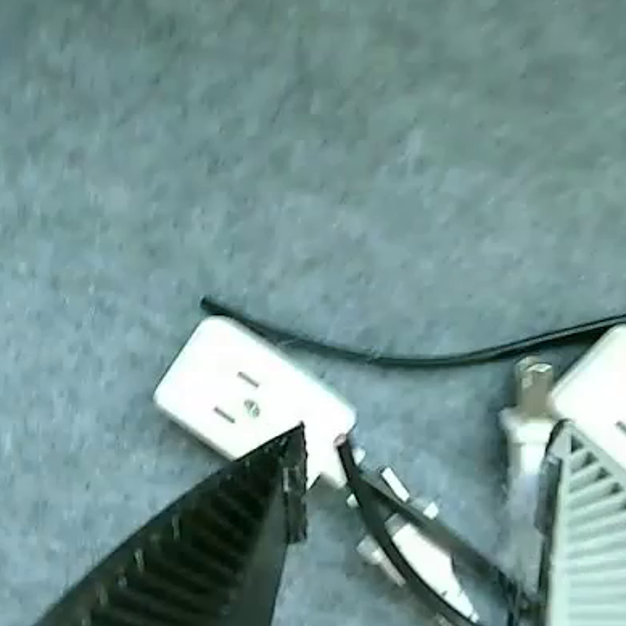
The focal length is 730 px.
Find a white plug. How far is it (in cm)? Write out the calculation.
Location: (234, 390)
Edges: (180, 354), (338, 462)
Size in the image = sqrt((338 - 180)^2 + (462 - 354)^2) = 191 px
Physical size ≈ 5.1 cm
Depth = focal length * physical size / size in the image = 730 * 5.1 / 191 = 19.5 cm
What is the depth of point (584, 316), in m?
0.202
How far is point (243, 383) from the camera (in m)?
0.192
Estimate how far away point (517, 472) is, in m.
0.204
